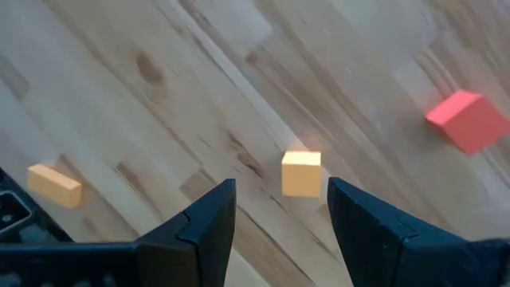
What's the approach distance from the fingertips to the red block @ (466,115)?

6.6 cm

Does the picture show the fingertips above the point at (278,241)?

yes

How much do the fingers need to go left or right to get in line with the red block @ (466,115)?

12.3 cm right

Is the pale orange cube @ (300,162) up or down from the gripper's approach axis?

down

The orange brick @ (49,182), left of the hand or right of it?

left

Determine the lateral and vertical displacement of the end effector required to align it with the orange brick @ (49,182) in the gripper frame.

25.7 cm left; 9.2 cm down

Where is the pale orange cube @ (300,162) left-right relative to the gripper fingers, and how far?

2.2 cm right

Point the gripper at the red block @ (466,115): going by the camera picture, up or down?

up

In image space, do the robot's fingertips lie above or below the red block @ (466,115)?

below

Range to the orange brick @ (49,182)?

29.9 cm

